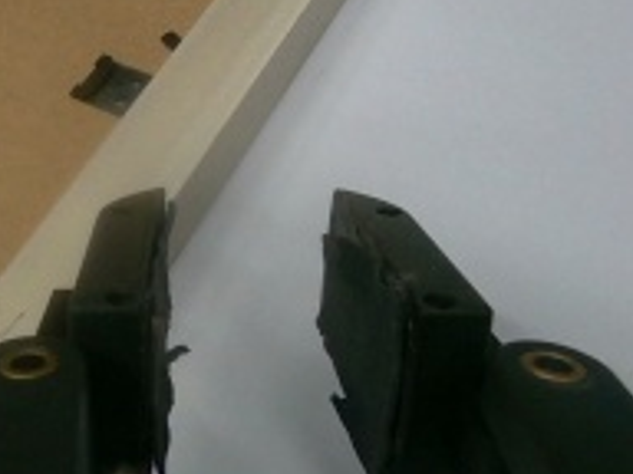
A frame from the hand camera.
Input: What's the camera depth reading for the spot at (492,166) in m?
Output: 0.176 m.
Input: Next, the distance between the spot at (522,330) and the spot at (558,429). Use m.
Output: 0.089 m.
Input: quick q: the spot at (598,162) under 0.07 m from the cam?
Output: No.
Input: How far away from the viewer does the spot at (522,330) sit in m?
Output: 0.154 m.
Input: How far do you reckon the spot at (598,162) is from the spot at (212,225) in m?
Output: 0.088 m.
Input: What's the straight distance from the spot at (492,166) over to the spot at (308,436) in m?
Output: 0.077 m.
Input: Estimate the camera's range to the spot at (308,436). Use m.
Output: 0.141 m.
